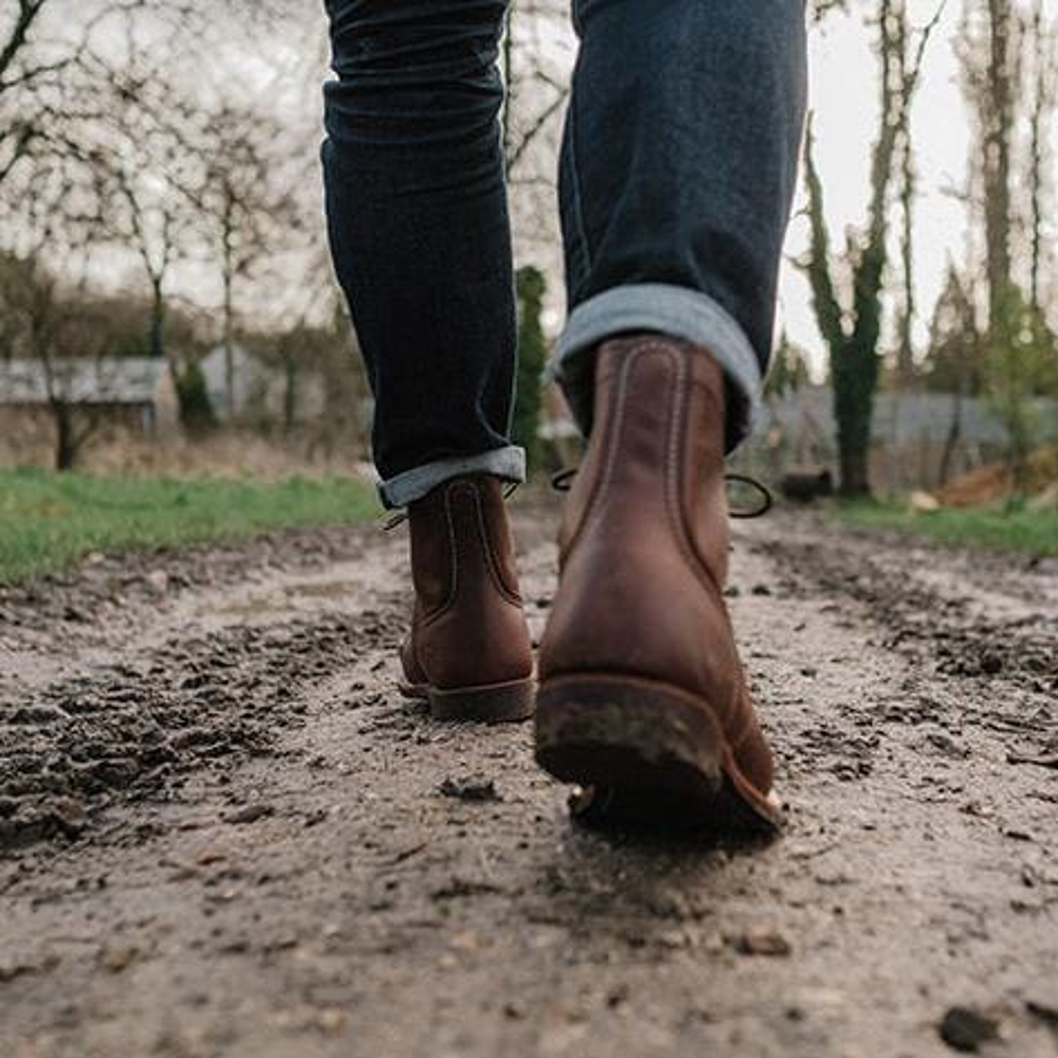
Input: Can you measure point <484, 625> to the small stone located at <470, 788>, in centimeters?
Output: The distance is about 22.2 cm.
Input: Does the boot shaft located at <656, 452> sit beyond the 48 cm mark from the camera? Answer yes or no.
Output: Yes.
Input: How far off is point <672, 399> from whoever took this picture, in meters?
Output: Depth: 0.903 m.
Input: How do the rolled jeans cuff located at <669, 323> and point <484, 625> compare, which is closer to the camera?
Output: It looks like the rolled jeans cuff located at <669, 323> is nearer.
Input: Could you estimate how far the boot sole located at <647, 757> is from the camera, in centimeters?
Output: Maybe 84.2 cm.
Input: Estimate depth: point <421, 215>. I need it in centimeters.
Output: Estimated at 116.2 cm.
